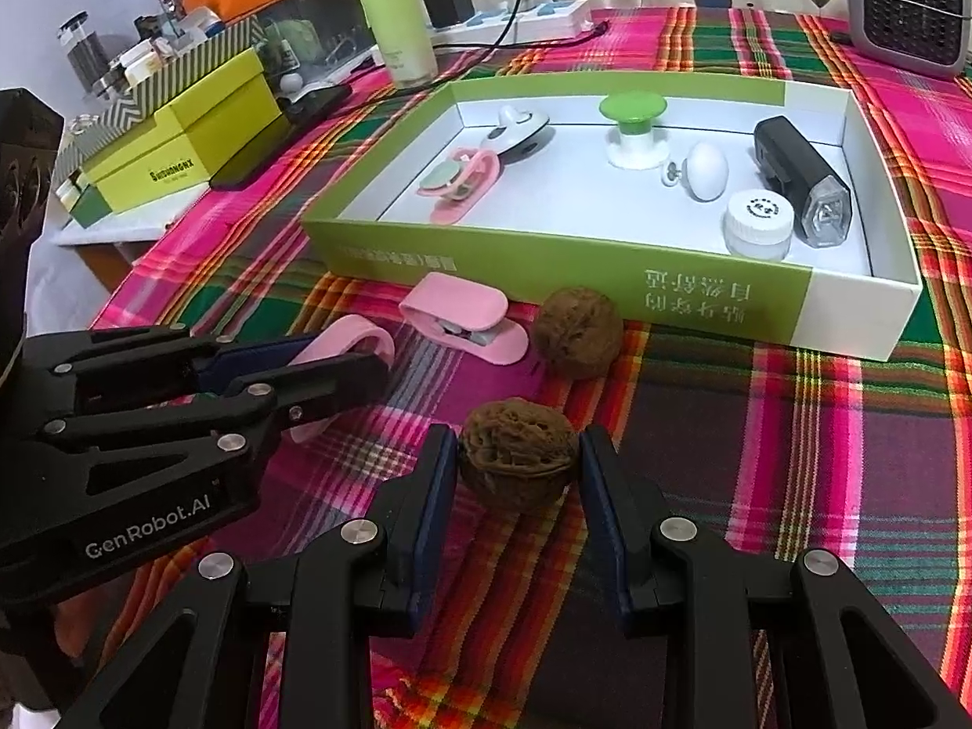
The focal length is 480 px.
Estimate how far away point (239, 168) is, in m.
0.369
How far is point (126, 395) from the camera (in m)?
0.119
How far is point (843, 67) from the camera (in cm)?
27.4
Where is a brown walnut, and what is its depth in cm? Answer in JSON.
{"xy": [518, 464], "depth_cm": 10.8}
